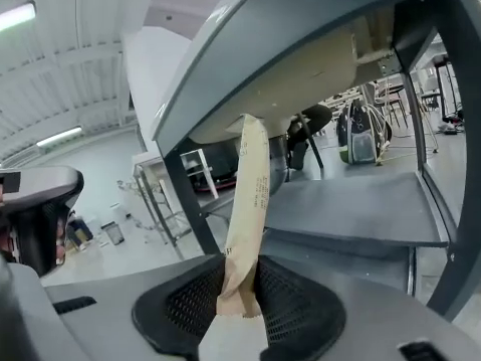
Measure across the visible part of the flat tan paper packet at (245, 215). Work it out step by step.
True span ≈ 2.4 cm
Opposite edges: (231, 214), (265, 217)
Span in pixels = sqrt((265 - 231)^2 + (217 - 214)^2) = 34 px
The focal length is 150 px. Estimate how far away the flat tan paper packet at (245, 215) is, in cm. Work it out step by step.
Depth = focal length * true span / span in pixels = 150 * 2.4 / 34 = 10.6 cm
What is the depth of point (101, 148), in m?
3.42
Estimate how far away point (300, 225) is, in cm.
28.2
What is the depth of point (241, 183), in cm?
11.0
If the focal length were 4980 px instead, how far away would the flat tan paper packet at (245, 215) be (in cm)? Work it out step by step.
Depth = focal length * true span / span in pixels = 4980 * 2.4 / 34 = 351.5 cm
